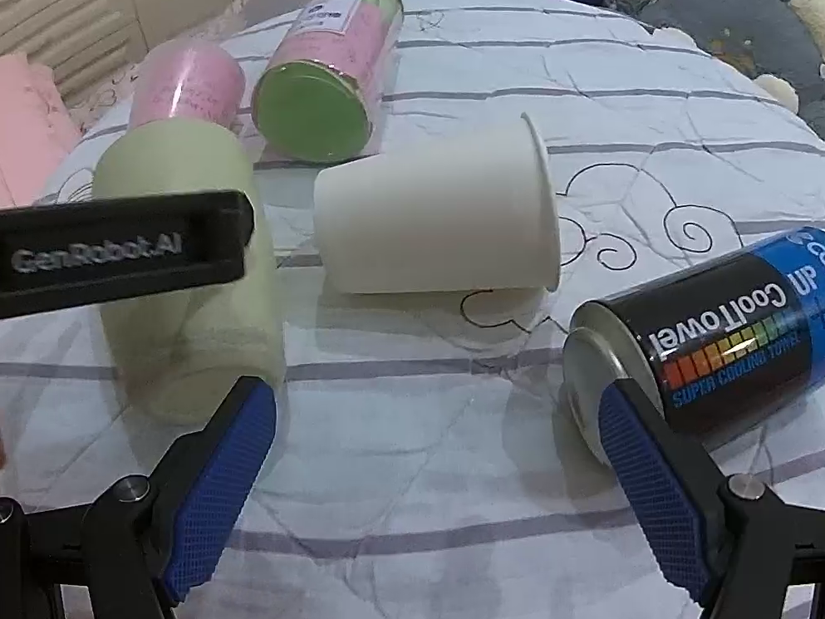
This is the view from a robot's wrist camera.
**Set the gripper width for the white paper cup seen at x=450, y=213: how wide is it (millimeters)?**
58 mm

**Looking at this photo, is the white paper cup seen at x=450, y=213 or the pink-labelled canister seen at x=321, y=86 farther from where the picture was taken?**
The pink-labelled canister

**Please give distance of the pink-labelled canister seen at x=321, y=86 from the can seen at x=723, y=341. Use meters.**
0.208 m

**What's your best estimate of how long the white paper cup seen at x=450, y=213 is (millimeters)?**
88 mm

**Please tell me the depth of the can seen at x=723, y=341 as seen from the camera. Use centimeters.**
13.3 cm

